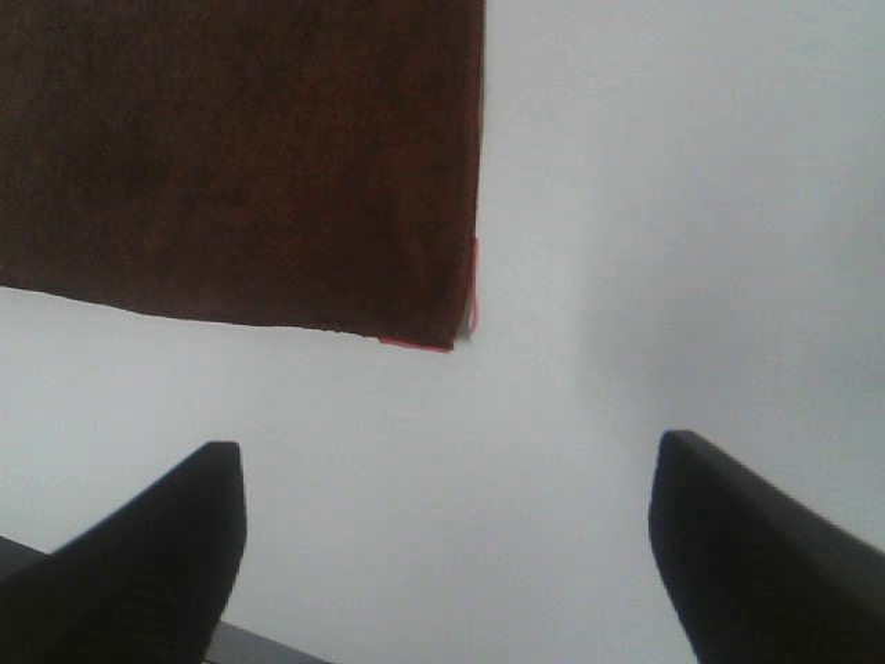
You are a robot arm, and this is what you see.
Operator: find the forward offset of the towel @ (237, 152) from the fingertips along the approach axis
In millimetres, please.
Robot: Approx. 174 millimetres.
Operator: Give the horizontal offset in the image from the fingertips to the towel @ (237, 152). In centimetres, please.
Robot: Left: 7.6 centimetres.
